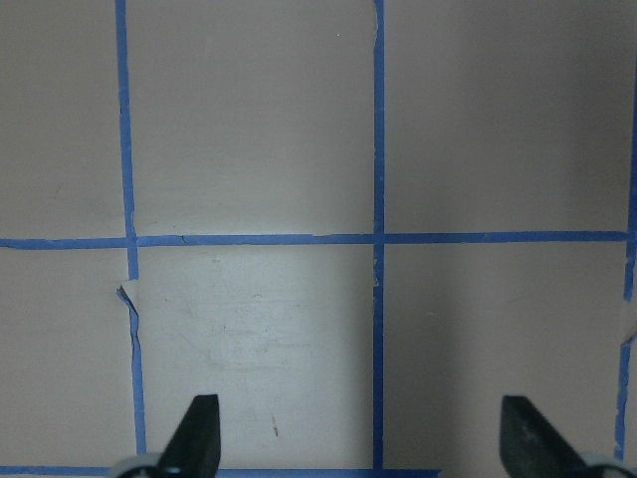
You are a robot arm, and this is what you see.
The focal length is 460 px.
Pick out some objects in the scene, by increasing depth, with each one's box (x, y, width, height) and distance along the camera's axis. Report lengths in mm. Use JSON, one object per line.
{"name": "blue tape", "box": [372, 0, 13, 471], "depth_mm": 428}
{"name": "blue tape", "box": [115, 0, 23, 280], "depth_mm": 432}
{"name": "blue tape", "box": [385, 231, 243, 13], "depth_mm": 442}
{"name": "blue tape", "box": [0, 238, 127, 12], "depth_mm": 451}
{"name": "blue tape", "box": [614, 337, 21, 124], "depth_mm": 455}
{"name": "blue tape", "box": [116, 287, 30, 167], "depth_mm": 462}

